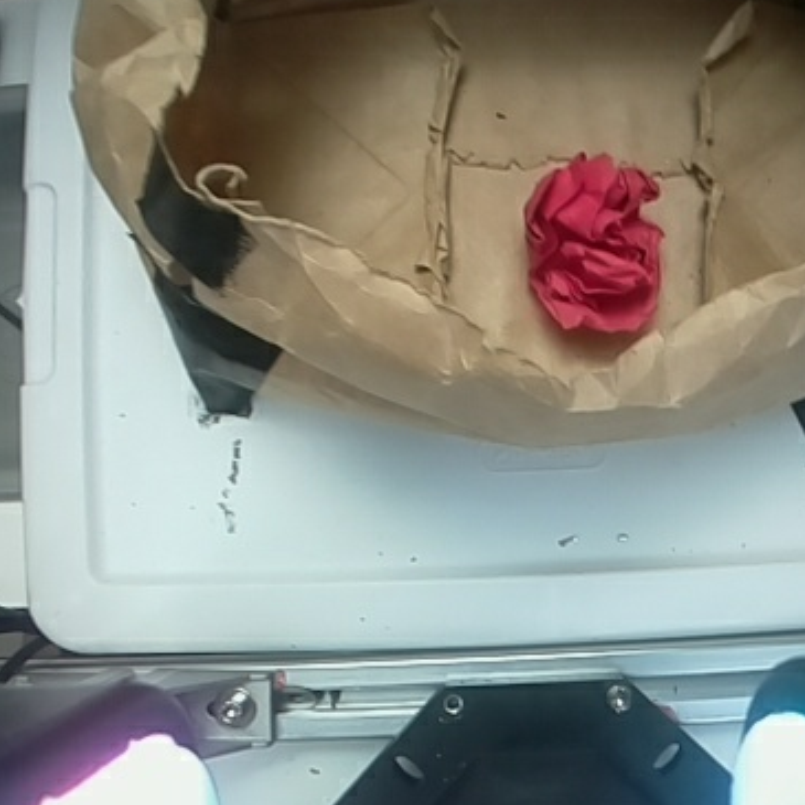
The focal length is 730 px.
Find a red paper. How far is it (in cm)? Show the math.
Position in the image: (592, 243)
Endpoints: (593, 157), (593, 334)
Span in the image = 334 - 157 = 177 px
Real span ~ 6.0 cm
Depth = focal length * real span / span in the image = 730 * 6.0 / 177 = 24.7 cm
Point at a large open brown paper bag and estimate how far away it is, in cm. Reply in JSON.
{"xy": [349, 318], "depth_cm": 16.9}
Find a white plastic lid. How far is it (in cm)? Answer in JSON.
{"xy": [545, 528], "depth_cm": 28.4}
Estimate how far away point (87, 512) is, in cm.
28.6
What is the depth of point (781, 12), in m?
0.275
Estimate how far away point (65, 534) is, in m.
0.286
